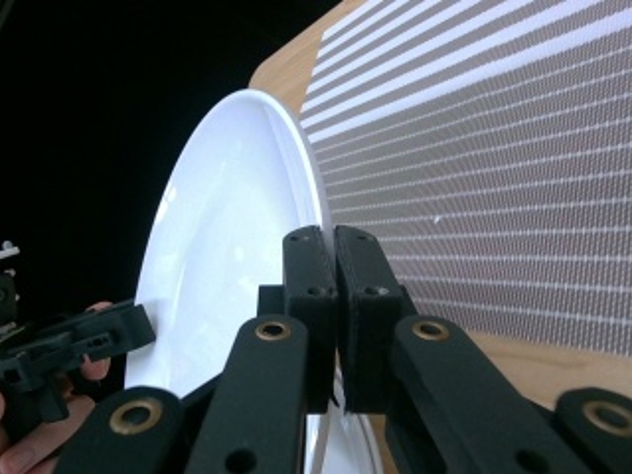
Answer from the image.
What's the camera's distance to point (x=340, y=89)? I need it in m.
0.405 m

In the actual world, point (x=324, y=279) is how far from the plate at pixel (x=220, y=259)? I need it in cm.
14.7 cm

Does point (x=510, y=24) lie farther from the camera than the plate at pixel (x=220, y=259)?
yep

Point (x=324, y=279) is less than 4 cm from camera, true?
nope

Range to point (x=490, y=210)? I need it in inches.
9.2 in

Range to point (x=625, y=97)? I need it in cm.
19.9 cm

